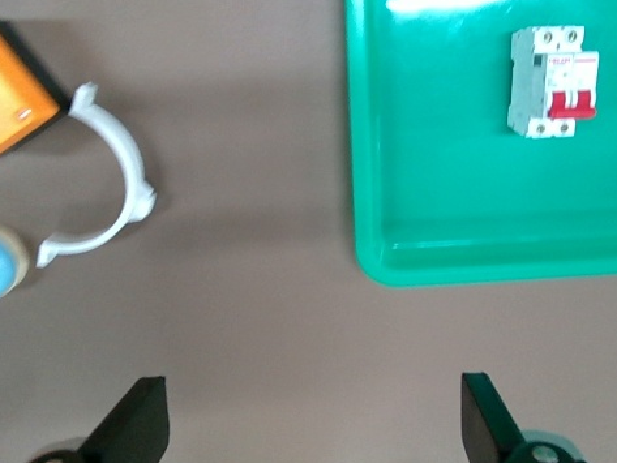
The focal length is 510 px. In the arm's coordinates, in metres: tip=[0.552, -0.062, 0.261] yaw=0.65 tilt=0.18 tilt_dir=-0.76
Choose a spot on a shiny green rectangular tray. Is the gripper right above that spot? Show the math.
Shiny green rectangular tray: pixel (371, 213)
Spot straight below the gripper: (320, 178)
Gap right in the picture ≈ 0.040 m
Gap up in the picture ≈ -0.025 m
Picture right, in the arm's axes = (cos(yaw), sin(yaw)) = (cos(0.65), sin(0.65)) = (0.796, 0.605)
Picture up, in the arm's axes = (-sin(yaw), cos(yaw)) = (-0.605, 0.796)
Move = gap right × picture right + gap up × picture up = 0.040 × (0.796, 0.605) + (-0.025) × (-0.605, 0.796) = (0.047, 0.004) m
Goal = tip + move = (0.552, -0.062) + (0.047, 0.004) = (0.599, -0.058) m
Distance to move = √(0.047² + 0.004²) = 0.047 m
Lined up (within 0.02 m)? 0.047 ≥ 0.02, so no
